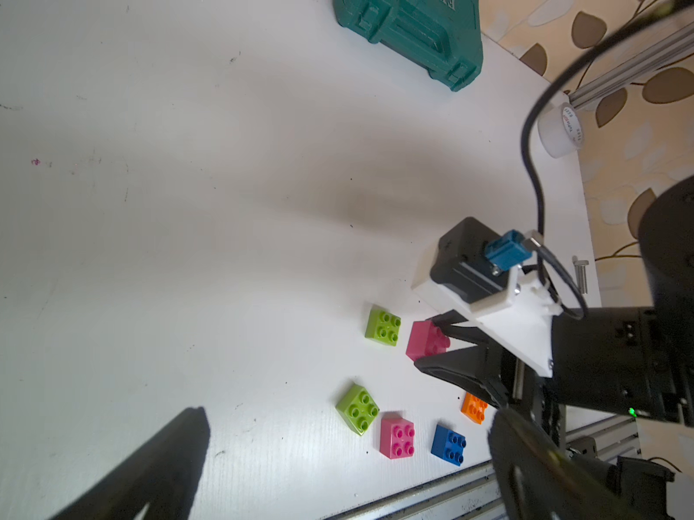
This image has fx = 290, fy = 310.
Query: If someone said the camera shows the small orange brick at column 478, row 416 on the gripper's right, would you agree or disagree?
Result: agree
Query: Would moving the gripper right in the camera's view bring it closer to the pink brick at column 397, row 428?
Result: yes
